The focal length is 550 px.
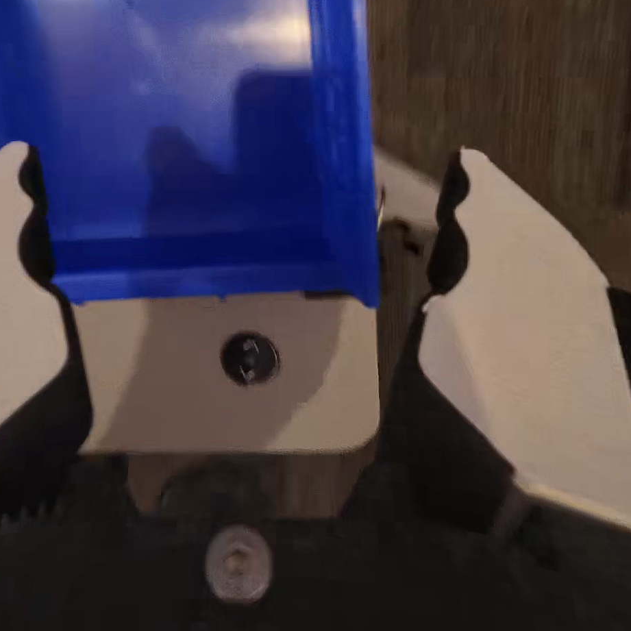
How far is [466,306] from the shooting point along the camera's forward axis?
87 mm

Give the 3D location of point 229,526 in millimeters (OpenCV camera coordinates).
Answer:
(-9, 19, 57)

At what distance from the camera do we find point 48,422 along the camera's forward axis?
6.9 cm

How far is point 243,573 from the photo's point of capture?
5.8 cm

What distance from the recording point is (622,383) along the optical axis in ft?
0.26

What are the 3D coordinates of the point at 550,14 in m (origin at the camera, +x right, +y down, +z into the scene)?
(0.402, -0.523, 0.916)

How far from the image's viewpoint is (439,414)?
0.245 feet

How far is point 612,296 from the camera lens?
9.2 centimetres

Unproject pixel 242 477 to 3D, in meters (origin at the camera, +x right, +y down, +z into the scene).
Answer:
(-0.114, 0.215, 0.851)

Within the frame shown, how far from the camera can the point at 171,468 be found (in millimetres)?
607

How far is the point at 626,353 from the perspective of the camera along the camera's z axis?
0.277ft

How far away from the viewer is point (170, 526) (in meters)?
0.06
